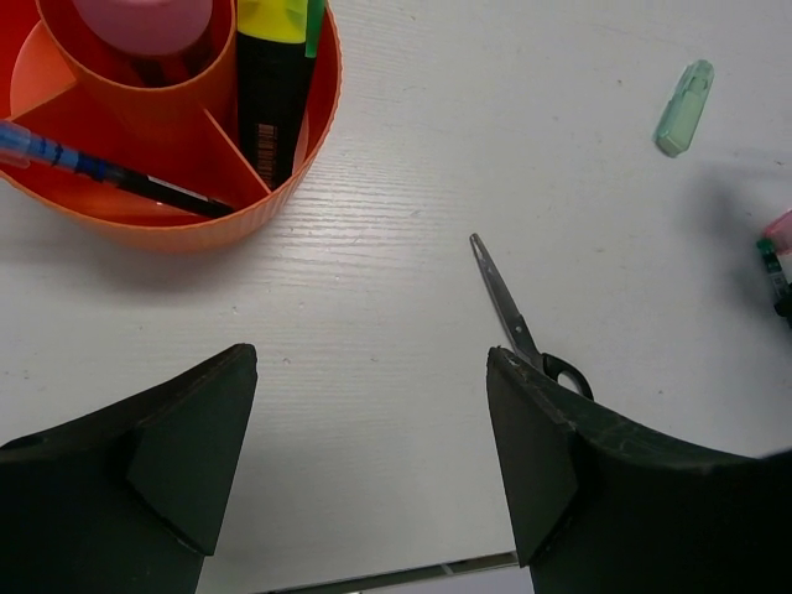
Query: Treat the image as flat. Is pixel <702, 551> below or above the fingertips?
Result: Below
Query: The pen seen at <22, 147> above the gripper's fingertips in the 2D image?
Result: Yes
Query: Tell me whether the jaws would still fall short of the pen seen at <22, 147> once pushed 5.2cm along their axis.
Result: Yes
